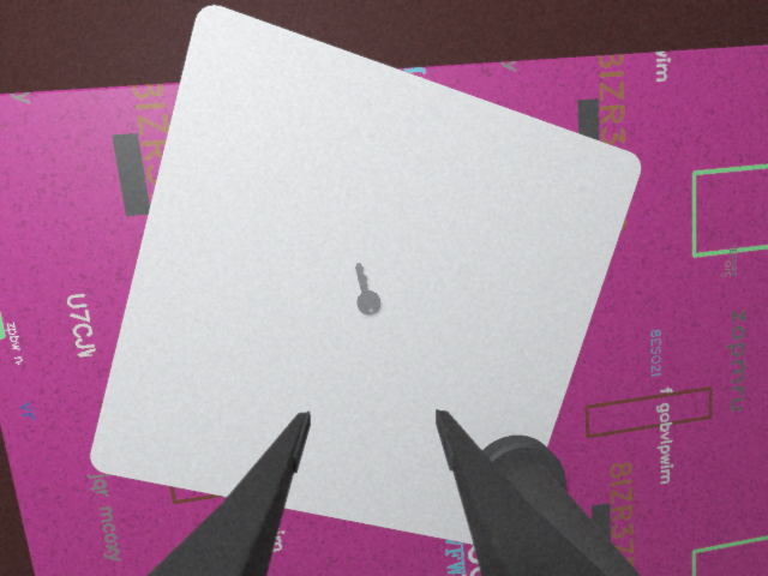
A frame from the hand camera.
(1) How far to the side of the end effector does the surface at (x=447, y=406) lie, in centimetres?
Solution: For the fingers to line up with the surface at (x=447, y=406), the hand should shift 7 centimetres right.
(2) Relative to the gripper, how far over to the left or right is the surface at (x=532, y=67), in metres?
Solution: The left/right gap between the gripper fingers and the surface at (x=532, y=67) measures 0.14 metres right.
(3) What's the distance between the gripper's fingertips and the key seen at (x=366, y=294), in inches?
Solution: The key seen at (x=366, y=294) is located 11 inches from the end effector's fingertips.
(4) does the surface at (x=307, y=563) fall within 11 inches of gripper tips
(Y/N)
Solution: N
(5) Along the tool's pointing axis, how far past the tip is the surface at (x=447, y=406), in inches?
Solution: Ignoring sideways offset, the surface at (x=447, y=406) is ahead of the fingertips along the tool axis by 12 inches.
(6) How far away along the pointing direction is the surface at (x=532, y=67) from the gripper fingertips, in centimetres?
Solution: The forward distance from the fingertips along the gripper's axis to the surface at (x=532, y=67) is 31 centimetres.
